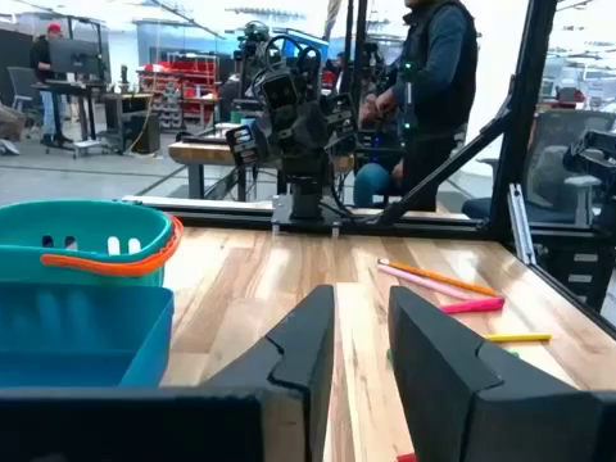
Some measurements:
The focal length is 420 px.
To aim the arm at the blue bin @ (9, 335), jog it 308 millimeters left and 163 millimeters down.
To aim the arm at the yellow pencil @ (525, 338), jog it 210 millimeters right and 215 millimeters down.
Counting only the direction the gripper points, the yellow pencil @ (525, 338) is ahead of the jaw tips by 305 millimeters.
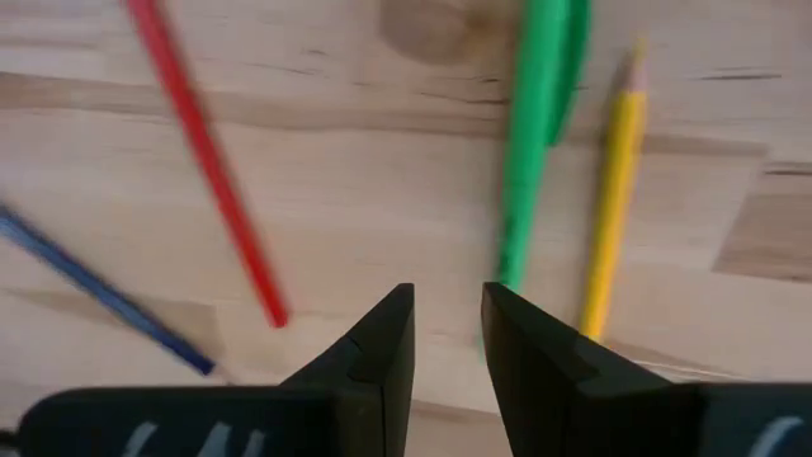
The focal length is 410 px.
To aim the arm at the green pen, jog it 23 millimeters right and 62 millimeters up.
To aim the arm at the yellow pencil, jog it 50 millimeters right and 42 millimeters up.
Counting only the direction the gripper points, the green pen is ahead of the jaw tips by 20 millimeters.
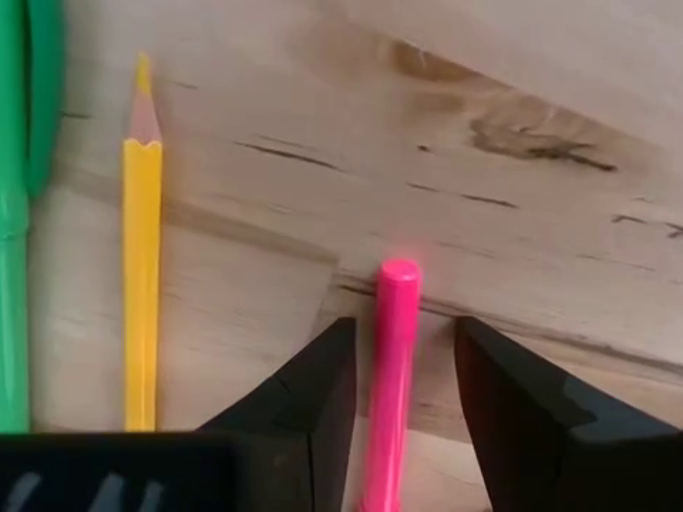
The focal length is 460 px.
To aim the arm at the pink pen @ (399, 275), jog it 4 millimeters left and 17 millimeters up.
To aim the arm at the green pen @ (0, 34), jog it 70 millimeters left and 64 millimeters up.
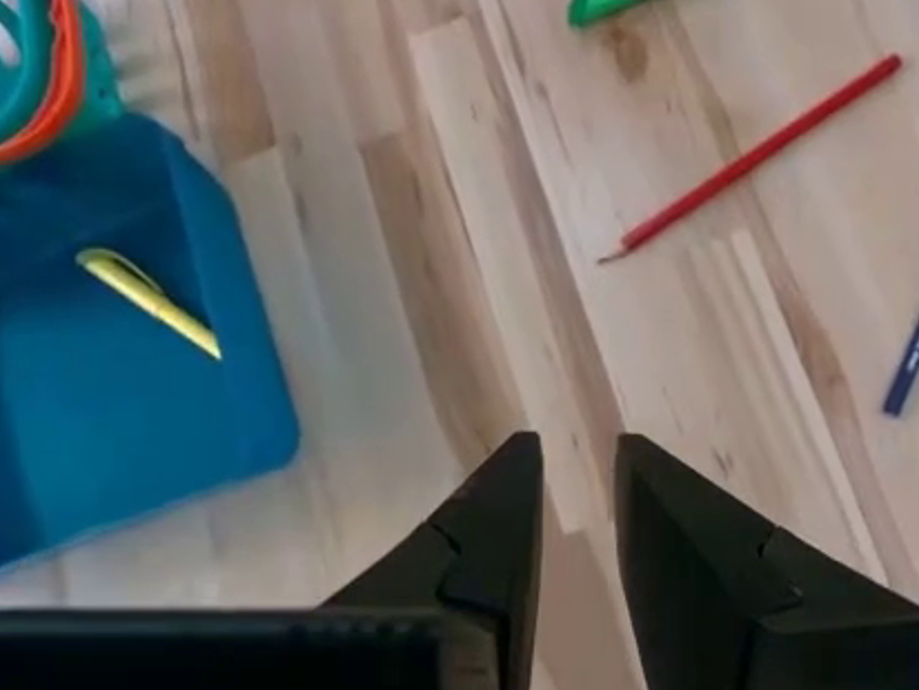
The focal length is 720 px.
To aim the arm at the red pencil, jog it 171 millimeters right and 65 millimeters up.
